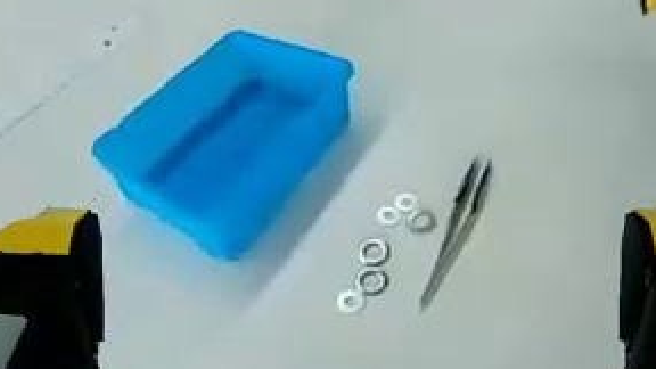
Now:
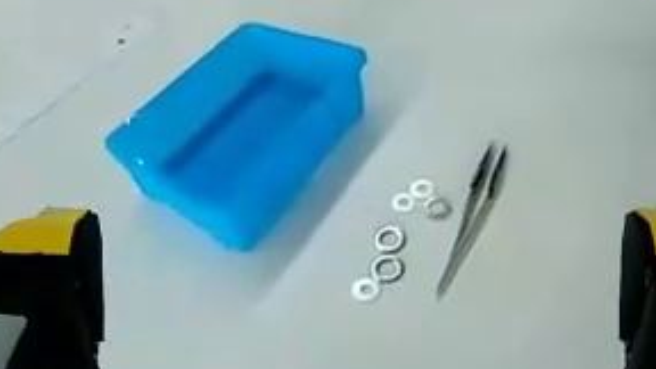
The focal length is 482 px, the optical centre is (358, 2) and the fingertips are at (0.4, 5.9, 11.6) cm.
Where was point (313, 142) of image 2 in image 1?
[300, 152]
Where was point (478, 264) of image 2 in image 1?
[463, 276]
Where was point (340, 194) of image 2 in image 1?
[325, 206]
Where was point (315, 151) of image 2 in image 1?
[302, 162]
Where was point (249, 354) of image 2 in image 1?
[236, 361]
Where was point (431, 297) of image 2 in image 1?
[415, 309]
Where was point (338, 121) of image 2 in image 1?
[324, 132]
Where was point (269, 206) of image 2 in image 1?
[256, 216]
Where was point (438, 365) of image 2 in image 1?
out of view
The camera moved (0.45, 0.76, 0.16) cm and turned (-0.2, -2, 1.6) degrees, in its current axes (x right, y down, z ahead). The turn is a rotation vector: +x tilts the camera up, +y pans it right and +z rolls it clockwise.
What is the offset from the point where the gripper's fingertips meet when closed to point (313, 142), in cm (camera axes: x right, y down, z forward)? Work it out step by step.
In image 1: (300, 152)
Lens distortion: too large to triangulate
Depth by eye: about 31.0 cm
Right of the camera: about -3.0 cm
Down from the camera: about 9.3 cm
From the fingertips = (right, down, depth) - fingertips = (-3.0, 9.3, 31.0) - (0.4, 5.9, 11.6) = (-3.4, 3.4, 19.4) cm
Would the fingertips close on that exact spot? no
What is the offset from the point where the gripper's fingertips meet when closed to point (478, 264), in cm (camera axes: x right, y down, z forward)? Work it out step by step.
In image 1: (463, 276)
Lens distortion: too large to triangulate
Depth by eye: about 23.9 cm
Right of the camera: about 6.9 cm
Down from the camera: about 14.9 cm
From the fingertips = (right, down, depth) - fingertips = (6.9, 14.9, 23.9) - (0.4, 5.9, 11.6) = (6.5, 9.0, 12.3) cm
Would the fingertips close on that exact spot? no
